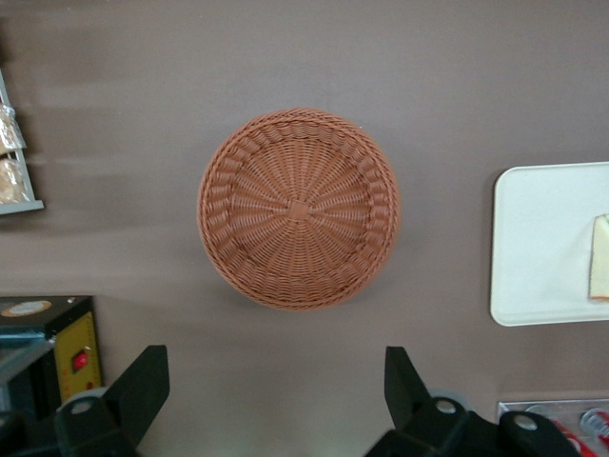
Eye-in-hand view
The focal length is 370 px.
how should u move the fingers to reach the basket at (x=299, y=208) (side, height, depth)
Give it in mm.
2mm to the right, then 21mm up, then 418mm forward.
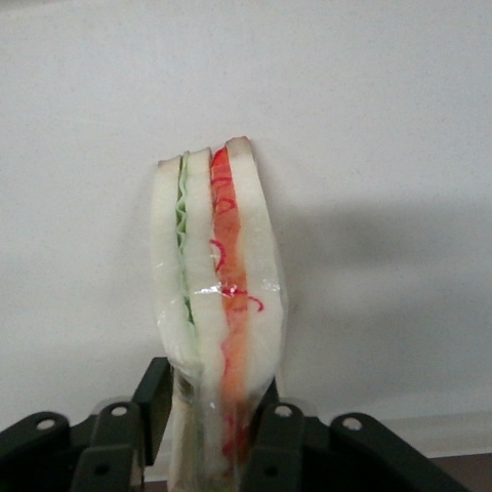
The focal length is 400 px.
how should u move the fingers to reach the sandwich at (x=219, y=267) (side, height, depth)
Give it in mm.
4mm to the right, then 48mm up, then 7mm back.
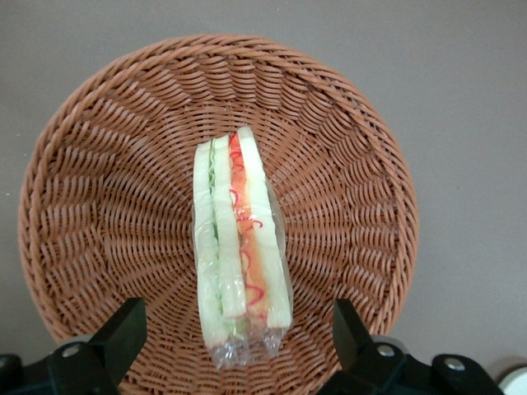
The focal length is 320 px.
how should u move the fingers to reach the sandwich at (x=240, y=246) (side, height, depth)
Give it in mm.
2mm to the left, then 23mm up, then 23mm forward.
